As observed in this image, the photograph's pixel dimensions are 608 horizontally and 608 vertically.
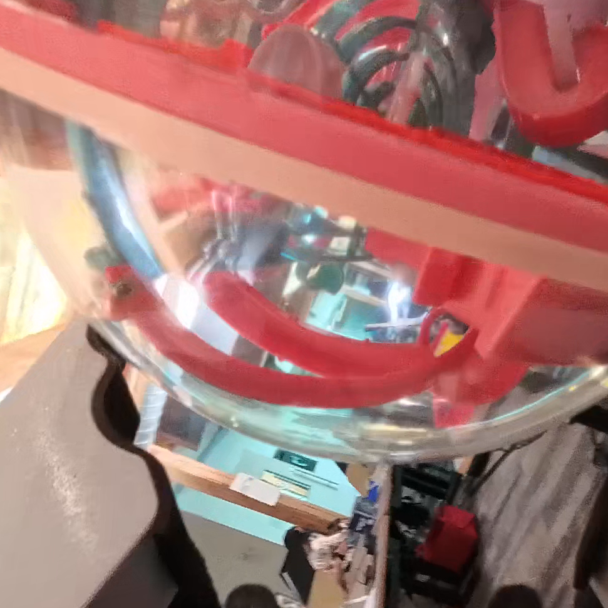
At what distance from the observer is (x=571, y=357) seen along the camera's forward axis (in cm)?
7.7

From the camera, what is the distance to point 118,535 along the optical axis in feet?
0.230

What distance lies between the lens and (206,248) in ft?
0.266

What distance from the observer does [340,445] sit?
0.096m

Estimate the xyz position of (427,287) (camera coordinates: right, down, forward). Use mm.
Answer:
(19, -2, 73)

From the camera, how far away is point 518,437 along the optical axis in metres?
0.091

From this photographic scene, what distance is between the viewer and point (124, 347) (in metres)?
0.099

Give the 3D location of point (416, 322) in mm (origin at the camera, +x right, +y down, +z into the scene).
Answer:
(18, 3, 76)

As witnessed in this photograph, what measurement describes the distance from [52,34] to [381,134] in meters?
0.036

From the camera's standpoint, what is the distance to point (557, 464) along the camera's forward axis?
2593 mm

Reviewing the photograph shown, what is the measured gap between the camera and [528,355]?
3.06 inches

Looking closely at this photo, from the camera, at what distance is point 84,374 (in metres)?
0.102

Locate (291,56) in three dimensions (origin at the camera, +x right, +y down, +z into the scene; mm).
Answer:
(-1, -32, 68)
